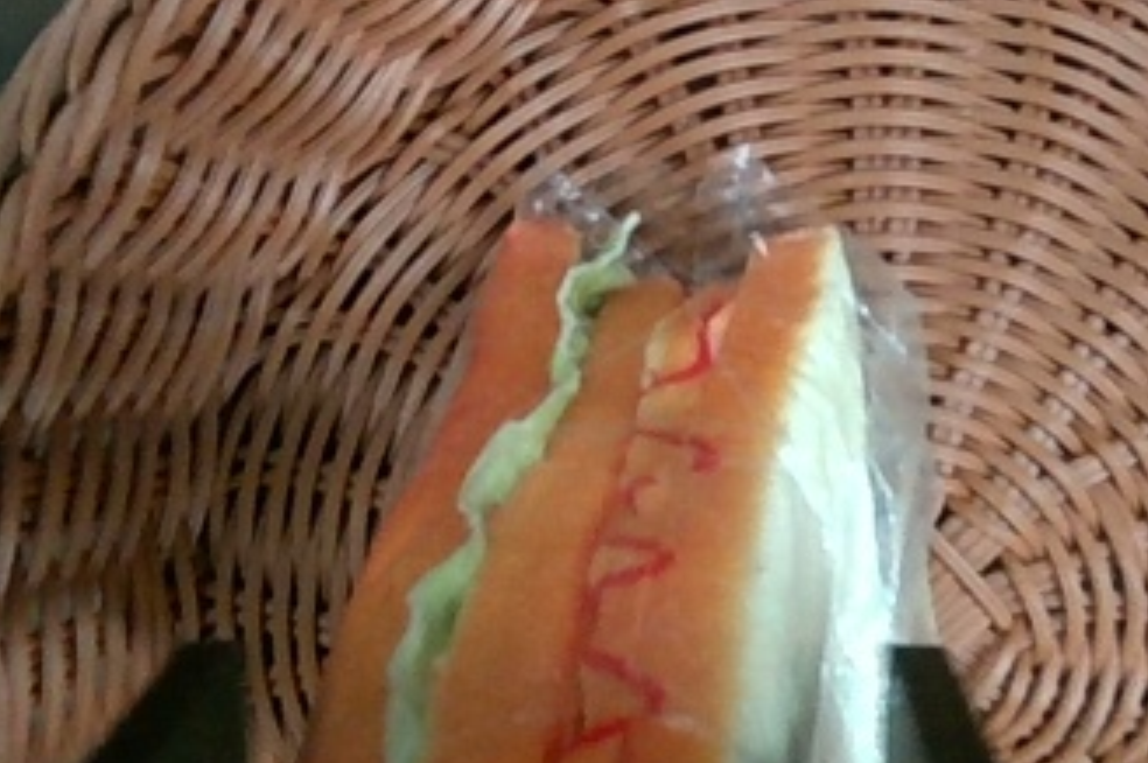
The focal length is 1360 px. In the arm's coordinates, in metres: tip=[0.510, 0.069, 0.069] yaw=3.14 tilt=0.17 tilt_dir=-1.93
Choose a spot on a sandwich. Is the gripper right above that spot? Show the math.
Sandwich: at (600, 638)
Where the gripper would land: (573, 705)
Offset right in the image: about 0.004 m
Offset up in the image: about 0.018 m
Image right, in the arm's axes = (cos(yaw), sin(yaw)) = (cos(3.14), sin(3.14)) = (-1.000, 0.002)
Image up, in the arm's axes = (-sin(yaw), cos(yaw)) = (-0.002, -1.000)
Move = offset right * image right + offset up * image up = 0.004 * (-1.000, 0.002) + 0.018 * (-0.002, -1.000) = (-0.004, -0.018) m
Target = tip + move = (0.510, 0.069) + (-0.004, -0.018) = (0.506, 0.051) m
Length of the move = sqrt((-0.004)^2 + (-0.018)^2) = 0.018 m
Lined up (within 0.02 m)? 0.018 < 0.02, so yes
